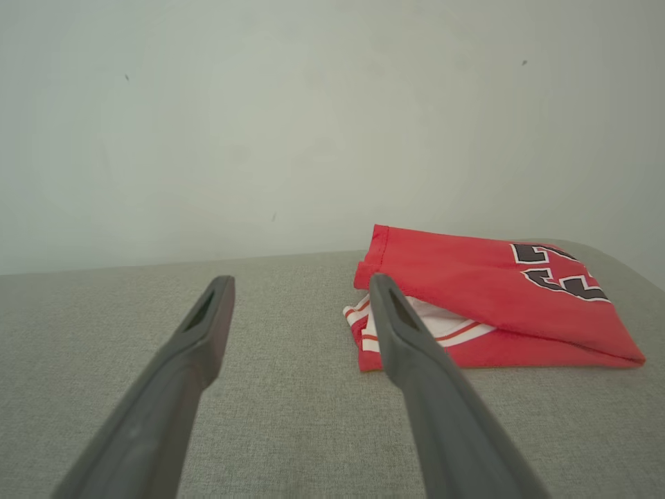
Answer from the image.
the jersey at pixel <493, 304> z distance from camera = 26.6 cm.
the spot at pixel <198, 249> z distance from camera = 59.0 cm.
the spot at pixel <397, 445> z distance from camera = 20.0 cm.
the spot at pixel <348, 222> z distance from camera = 56.4 cm.
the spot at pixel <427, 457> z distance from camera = 6.8 cm.
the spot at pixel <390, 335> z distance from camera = 8.6 cm.
